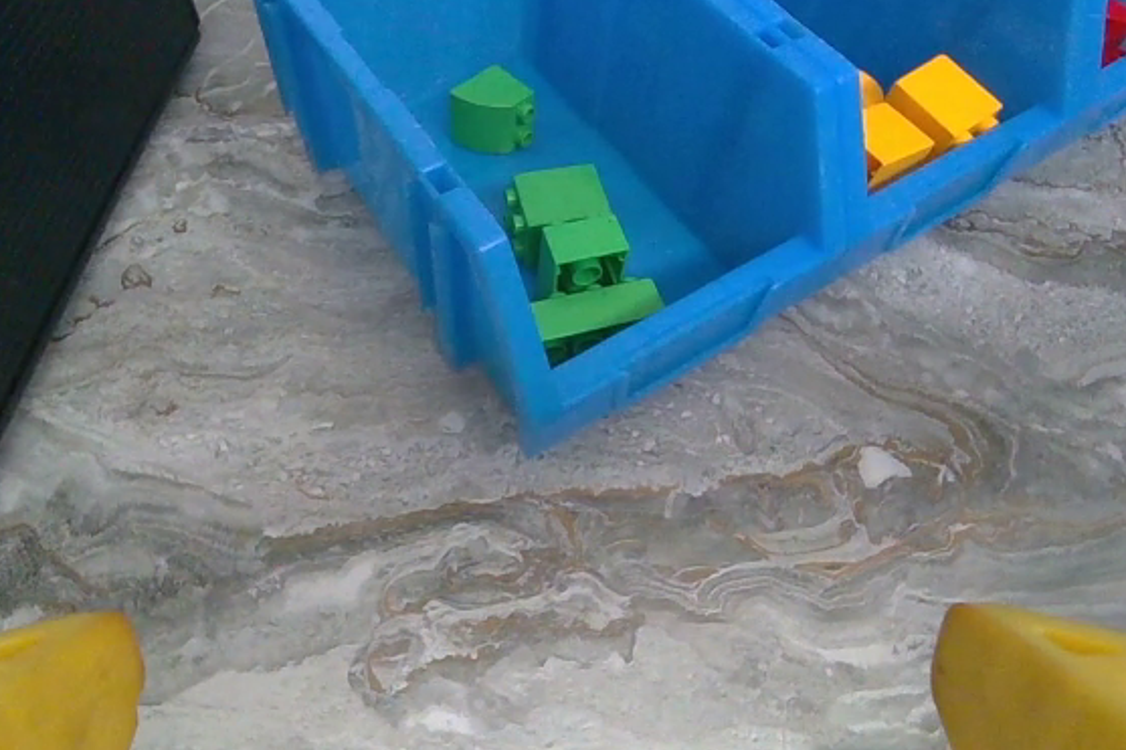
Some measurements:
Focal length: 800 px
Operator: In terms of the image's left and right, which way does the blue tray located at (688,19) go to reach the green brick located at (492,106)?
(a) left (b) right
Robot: (a)
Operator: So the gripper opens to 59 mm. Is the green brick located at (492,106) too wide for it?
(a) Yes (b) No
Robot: (b)
